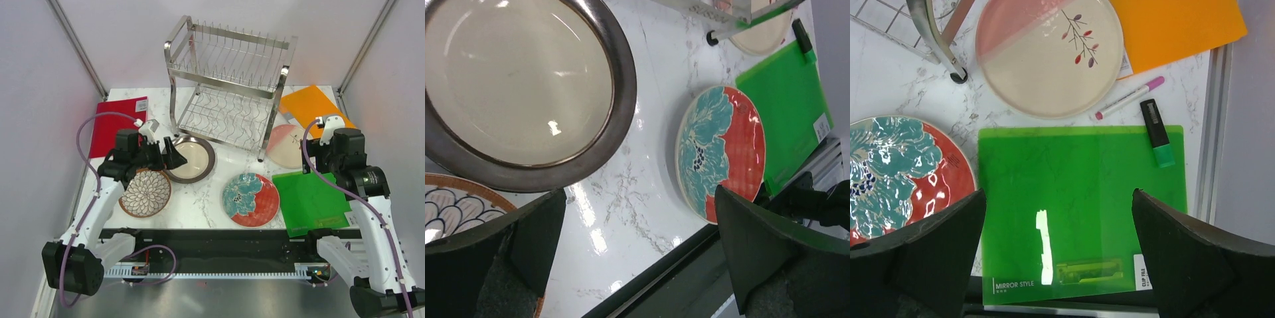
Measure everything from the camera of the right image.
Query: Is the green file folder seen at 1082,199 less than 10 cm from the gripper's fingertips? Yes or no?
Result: no
